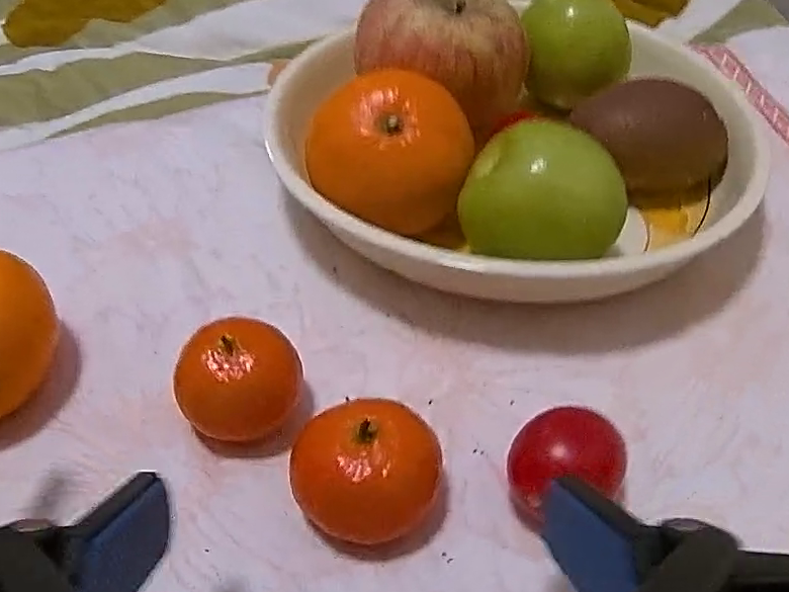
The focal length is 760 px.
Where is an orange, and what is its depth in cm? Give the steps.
Position in the image: (388, 143)
Opposite edges: (313, 118), (465, 175)
Apparent size = √((465 − 313)² + (175 − 118)²) = 162 px
Physical size ≈ 5.5 cm
Depth = focal length × physical size / apparent size = 760 × 5.5 / 162 = 25.8 cm
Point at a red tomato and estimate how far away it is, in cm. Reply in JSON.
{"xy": [568, 440], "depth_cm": 18.5}
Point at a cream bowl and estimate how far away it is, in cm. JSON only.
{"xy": [321, 65], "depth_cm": 31.9}
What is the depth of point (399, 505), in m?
0.182
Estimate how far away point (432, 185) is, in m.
0.242
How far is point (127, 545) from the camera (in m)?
0.110
